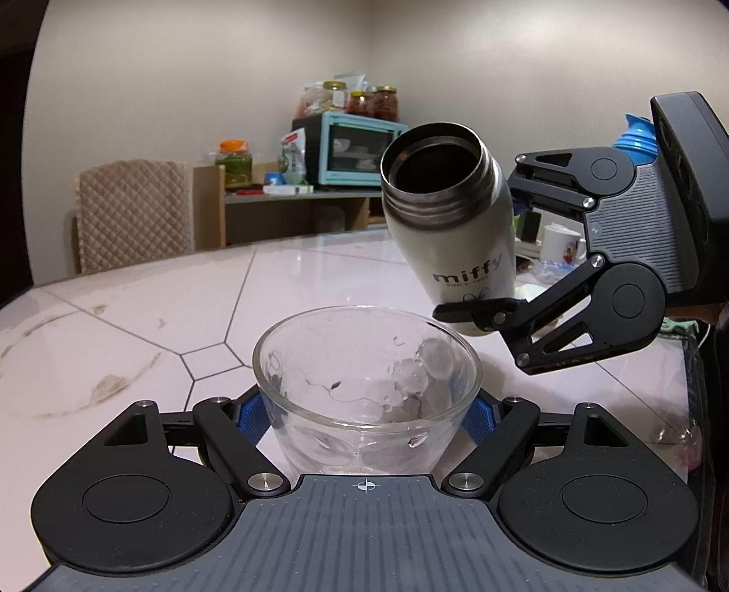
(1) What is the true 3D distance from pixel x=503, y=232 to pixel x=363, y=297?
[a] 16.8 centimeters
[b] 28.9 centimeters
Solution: b
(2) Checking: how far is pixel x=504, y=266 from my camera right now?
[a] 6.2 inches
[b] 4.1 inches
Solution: a
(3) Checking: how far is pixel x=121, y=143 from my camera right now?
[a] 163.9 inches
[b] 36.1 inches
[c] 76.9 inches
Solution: b
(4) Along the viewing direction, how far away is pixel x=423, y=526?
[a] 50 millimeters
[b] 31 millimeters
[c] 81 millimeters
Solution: a
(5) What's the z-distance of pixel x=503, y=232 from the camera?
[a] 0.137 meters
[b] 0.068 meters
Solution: a
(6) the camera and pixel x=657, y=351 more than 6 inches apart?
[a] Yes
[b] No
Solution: a
